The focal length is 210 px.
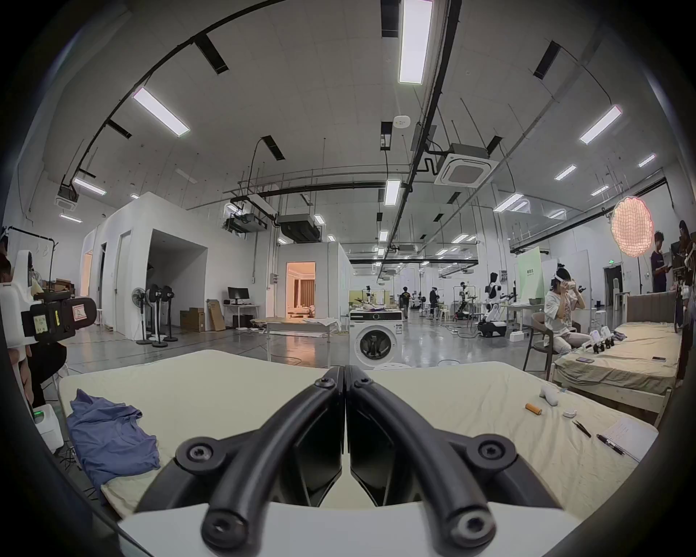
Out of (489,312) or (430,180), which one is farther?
(430,180)

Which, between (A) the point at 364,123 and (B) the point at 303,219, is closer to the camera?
(A) the point at 364,123

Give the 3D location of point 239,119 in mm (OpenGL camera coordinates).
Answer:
(-2773, 4073, -3715)

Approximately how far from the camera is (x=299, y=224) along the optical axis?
20.343 feet

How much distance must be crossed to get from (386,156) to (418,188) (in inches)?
93.91

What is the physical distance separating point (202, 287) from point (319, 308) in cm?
397.9

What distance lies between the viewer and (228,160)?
17.386 feet

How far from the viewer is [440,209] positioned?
8800 mm

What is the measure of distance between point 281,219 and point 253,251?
5.771 ft

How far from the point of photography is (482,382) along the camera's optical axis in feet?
2.445

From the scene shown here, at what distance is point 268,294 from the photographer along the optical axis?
687.2 centimetres

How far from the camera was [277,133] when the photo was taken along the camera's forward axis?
14.838 feet

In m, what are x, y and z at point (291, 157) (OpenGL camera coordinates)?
(-1.781, 3.829, -5.645)

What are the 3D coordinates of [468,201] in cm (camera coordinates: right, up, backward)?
(419.1, 268.6, -606.0)

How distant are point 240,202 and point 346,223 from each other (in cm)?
506.7

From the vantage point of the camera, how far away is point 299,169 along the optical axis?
628.0cm

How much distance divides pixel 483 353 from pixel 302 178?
288.37 inches

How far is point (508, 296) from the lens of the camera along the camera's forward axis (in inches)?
160.85

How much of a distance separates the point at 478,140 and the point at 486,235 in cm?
334.0

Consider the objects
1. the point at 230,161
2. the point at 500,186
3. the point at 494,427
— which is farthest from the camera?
the point at 500,186

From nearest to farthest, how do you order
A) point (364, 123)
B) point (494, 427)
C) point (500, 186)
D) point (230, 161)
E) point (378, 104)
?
point (494, 427)
point (378, 104)
point (364, 123)
point (230, 161)
point (500, 186)

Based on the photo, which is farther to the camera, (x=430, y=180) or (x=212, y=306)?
(x=430, y=180)

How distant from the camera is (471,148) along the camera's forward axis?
2.801m
